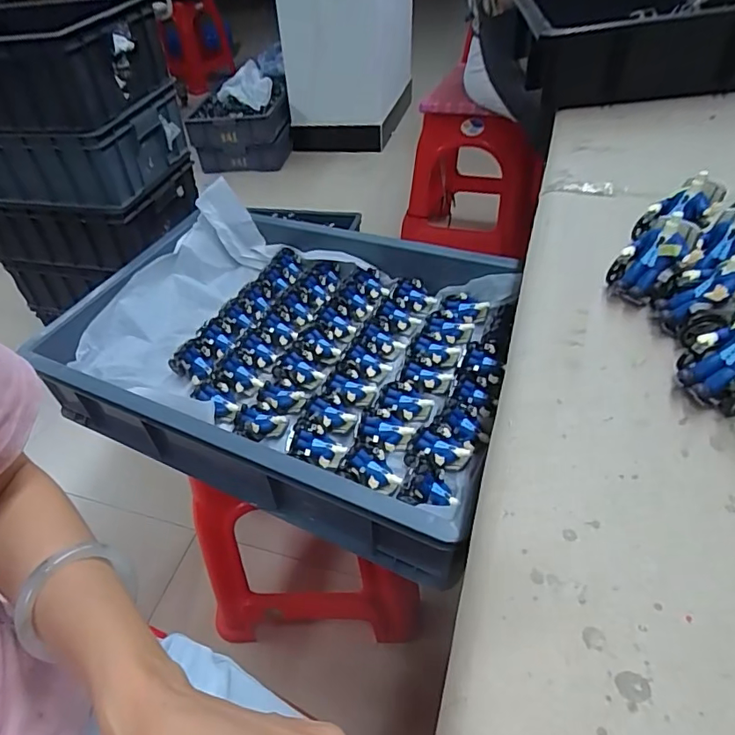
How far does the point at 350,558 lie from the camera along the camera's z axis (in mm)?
1025

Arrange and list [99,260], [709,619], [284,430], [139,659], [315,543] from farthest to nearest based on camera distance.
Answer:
[99,260] > [315,543] > [284,430] > [709,619] > [139,659]

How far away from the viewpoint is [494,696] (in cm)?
24.4

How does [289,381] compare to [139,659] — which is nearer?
[139,659]

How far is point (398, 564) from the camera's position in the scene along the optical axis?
0.527 m

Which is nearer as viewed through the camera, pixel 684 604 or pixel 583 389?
pixel 684 604

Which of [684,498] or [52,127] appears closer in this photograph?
[684,498]

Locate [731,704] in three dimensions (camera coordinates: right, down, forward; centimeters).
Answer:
(16.0, 15.4, 24.5)

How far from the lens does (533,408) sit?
0.384 meters

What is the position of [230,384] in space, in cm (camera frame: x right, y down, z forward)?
(-17.7, 2.5, 63.9)

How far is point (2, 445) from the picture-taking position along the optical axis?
0.851 feet

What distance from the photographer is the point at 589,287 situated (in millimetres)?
489

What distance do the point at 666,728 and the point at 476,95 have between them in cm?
163.1

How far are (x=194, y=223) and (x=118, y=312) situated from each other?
214 mm

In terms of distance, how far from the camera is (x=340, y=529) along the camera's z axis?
54.7cm

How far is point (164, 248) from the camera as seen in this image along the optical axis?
2.693 ft

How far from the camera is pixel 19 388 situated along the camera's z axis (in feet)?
0.898

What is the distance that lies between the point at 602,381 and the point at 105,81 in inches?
52.03

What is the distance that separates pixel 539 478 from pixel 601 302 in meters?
0.201

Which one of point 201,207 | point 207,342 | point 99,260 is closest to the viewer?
point 207,342

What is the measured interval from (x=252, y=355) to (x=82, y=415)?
272mm

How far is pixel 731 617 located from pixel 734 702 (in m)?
0.042

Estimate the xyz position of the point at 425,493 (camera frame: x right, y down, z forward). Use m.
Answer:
(0.054, 0.131, 0.527)
